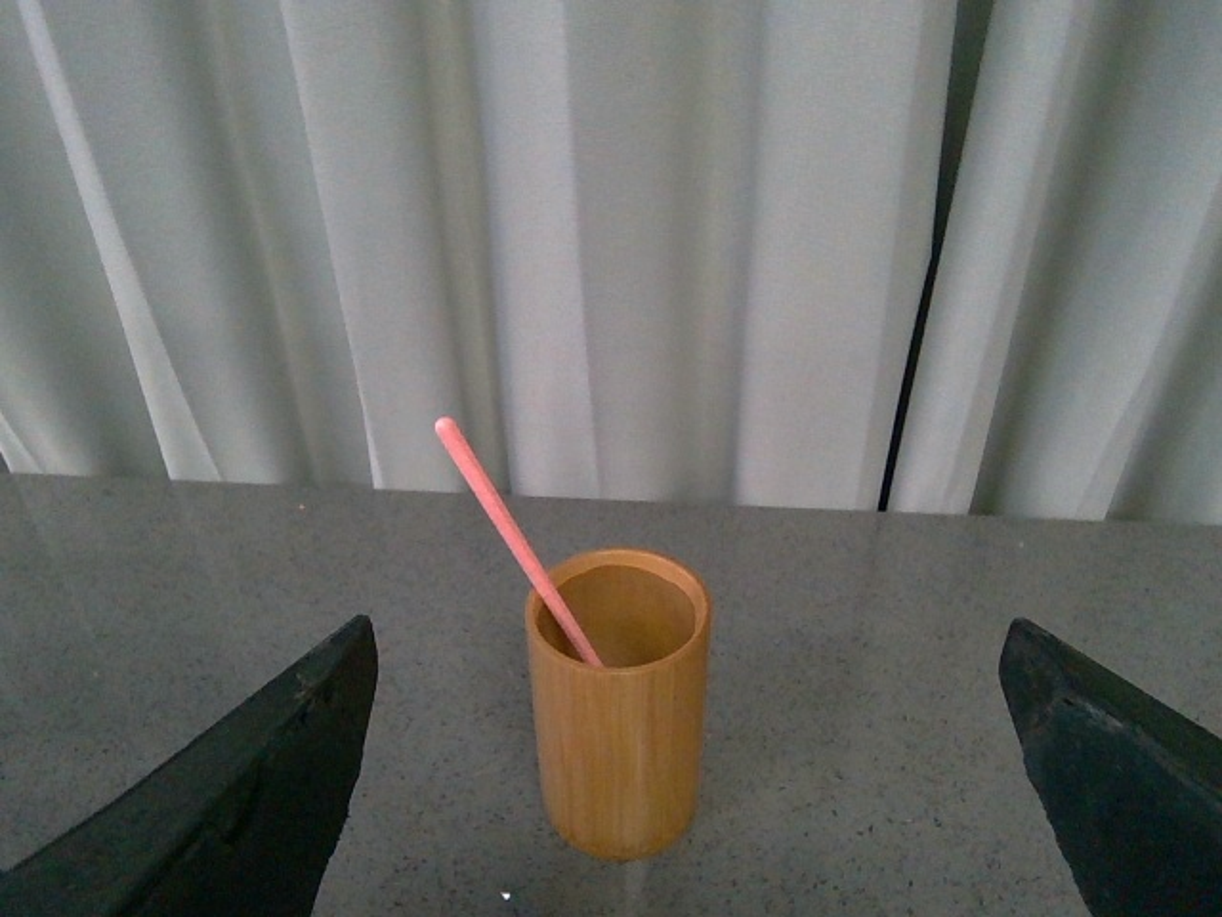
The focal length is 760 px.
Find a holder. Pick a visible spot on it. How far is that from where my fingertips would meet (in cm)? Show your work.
Where the fingertips would meet: at (672, 639), depth ~ 10.0 cm
Holder: at (621, 705), depth ~ 30.3 cm
Forward = object depth - fingertip depth = 30.3 - 10.0 = 20.3 cm
Right of the fingertips ~ -0.4 cm
Down from the fingertips ~ 7.2 cm
Distance = sqrt(forward**2 + right**2 + down**2) = sqrt(20.3**2 + (-0.4)**2 + 7.2**2) = 21.5 cm
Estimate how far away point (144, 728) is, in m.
0.436
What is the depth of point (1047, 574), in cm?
55.0
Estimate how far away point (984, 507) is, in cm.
64.6
